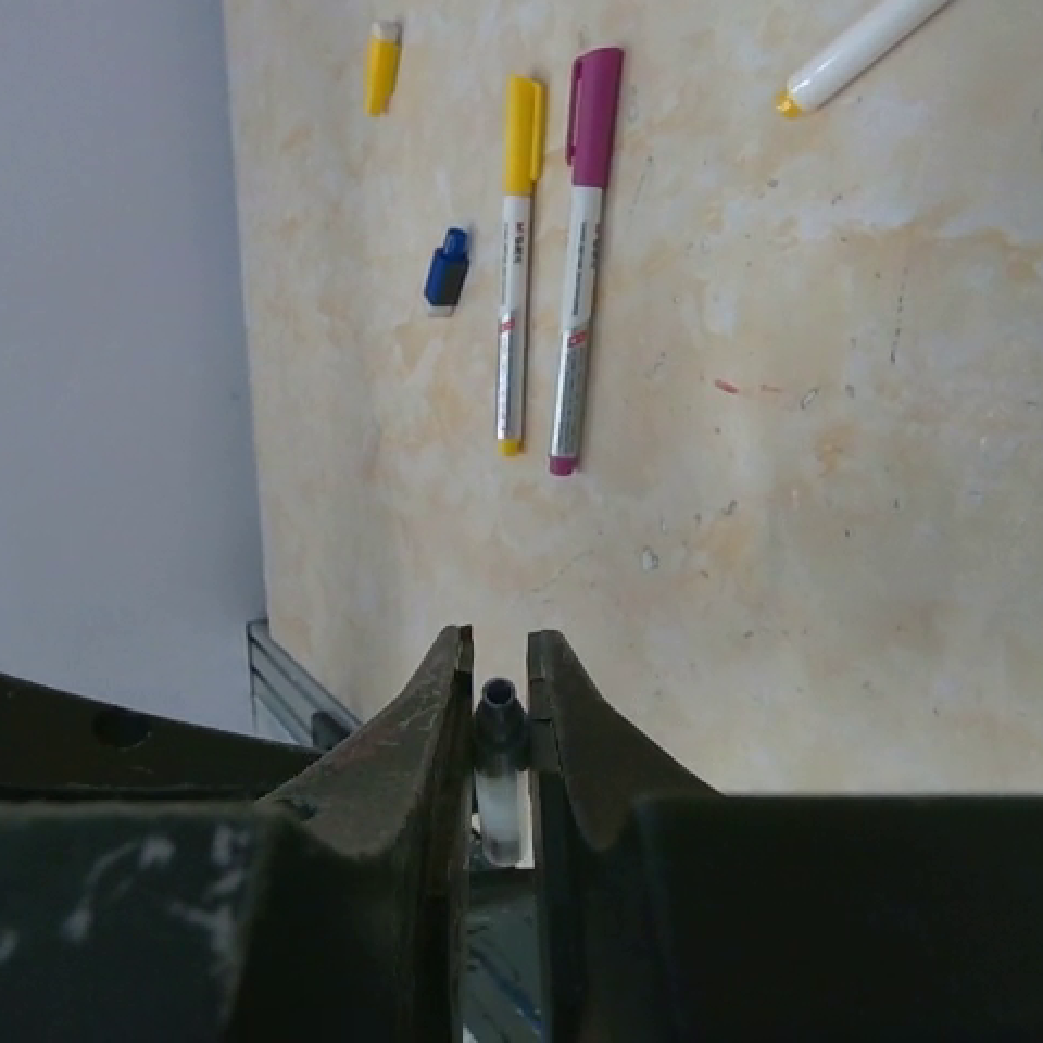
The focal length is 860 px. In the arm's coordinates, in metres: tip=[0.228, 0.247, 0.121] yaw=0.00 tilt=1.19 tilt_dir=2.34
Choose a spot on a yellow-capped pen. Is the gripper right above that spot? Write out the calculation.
Yellow-capped pen: pixel (524, 92)
Where the gripper would land: (905, 583)
Offset right in the picture ≈ -0.153 m
Offset up in the picture ≈ 0.153 m
Picture right, in the arm's axes = (cos(yaw), sin(yaw)) = (cos(0.00), sin(0.00)) = (1.000, 0.000)
Picture up, in the arm's axes = (-sin(yaw), cos(yaw)) = (0.000, 1.000)
Move = offset right * picture right + offset up * picture up = -0.153 * (1.000, 0.000) + 0.153 * (0.000, 1.000) = (-0.153, 0.153) m
Goal = tip + move = (0.228, 0.247) + (-0.153, 0.153) = (0.075, 0.400) m
Distance to move = sqrt((-0.153)^2 + 0.153^2) = 0.216 m
Lined up (within 0.02 m)? 0.216 >= 0.02, so no
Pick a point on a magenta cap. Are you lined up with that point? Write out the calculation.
Magenta cap: pixel (598, 70)
Where the gripper would land: (905, 583)
Offset right in the picture ≈ -0.108 m
Offset up in the picture ≈ 0.146 m
Picture right, in the arm's axes = (cos(yaw), sin(yaw)) = (cos(0.00), sin(0.00)) = (1.000, 0.000)
Picture up, in the arm's axes = (-sin(yaw), cos(yaw)) = (0.000, 1.000)
Move = offset right * picture right + offset up * picture up = -0.108 * (1.000, 0.000) + 0.146 * (0.000, 1.000) = (-0.108, 0.146) m
Goal = tip + move = (0.228, 0.247) + (-0.108, 0.146) = (0.120, 0.393) m
Distance to move = sqrt((-0.108)^2 + 0.146^2) = 0.182 m
Lined up (within 0.02 m)? 0.182 >= 0.02, so no
